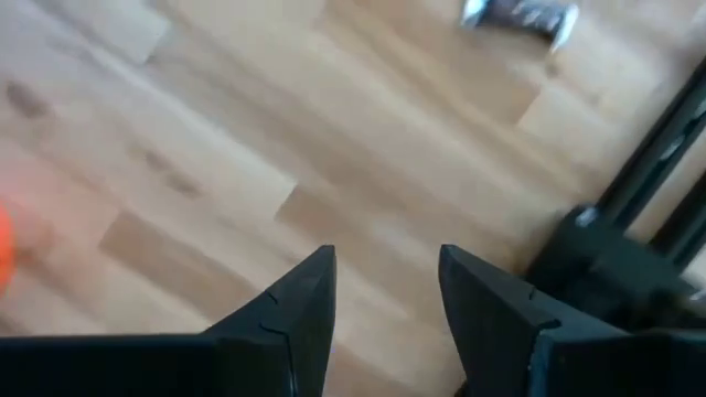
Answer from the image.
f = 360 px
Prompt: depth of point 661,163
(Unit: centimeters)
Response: Approximately 26.4 centimeters.

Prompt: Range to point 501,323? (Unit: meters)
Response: Approximately 0.070 meters.

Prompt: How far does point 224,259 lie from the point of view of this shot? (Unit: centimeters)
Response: Approximately 28.1 centimeters.

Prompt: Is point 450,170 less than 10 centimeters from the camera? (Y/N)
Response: N.

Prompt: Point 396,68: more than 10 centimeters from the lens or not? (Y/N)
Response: Y.

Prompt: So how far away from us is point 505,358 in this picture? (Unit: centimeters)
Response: Approximately 6.9 centimeters.

